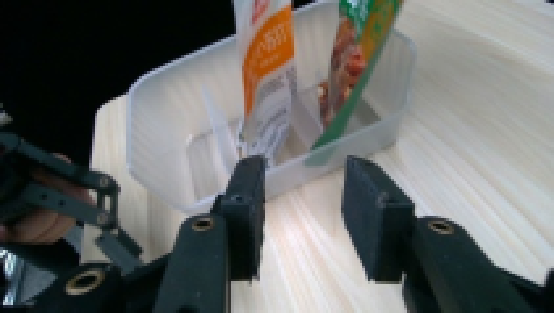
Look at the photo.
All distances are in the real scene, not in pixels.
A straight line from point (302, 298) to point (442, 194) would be 14.1 centimetres long.
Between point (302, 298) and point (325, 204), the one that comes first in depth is point (302, 298).
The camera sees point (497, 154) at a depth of 24.3 centimetres.
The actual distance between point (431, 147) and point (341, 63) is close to 11.5 centimetres.
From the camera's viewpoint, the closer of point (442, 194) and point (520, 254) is point (520, 254).
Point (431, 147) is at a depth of 26.4 centimetres.
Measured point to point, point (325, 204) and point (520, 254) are 14.1 centimetres apart.
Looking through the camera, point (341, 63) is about 24.6 centimetres away.
